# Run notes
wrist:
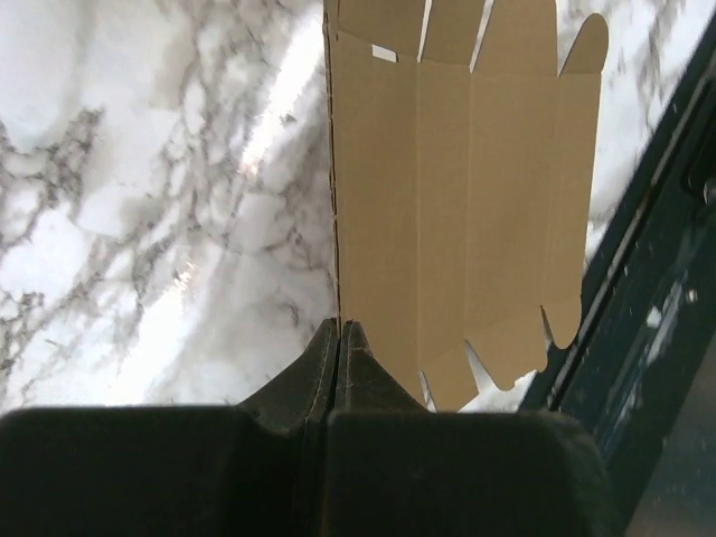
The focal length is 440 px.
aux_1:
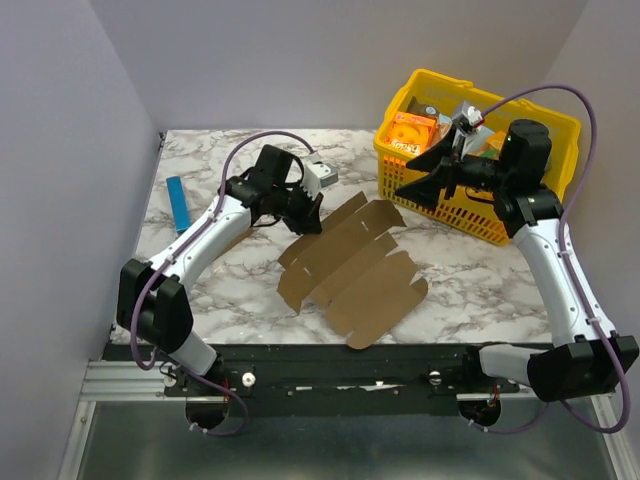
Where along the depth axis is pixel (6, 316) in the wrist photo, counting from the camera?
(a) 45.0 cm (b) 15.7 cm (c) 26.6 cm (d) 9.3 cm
c

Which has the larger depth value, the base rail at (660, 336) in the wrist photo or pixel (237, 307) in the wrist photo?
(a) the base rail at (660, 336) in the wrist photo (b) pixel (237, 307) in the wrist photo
a

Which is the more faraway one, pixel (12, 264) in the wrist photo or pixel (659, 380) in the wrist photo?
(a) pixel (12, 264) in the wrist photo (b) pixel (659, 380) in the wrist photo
b

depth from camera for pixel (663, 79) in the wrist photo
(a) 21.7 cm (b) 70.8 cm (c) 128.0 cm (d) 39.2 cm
d

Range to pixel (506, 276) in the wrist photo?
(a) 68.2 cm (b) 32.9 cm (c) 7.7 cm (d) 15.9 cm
b

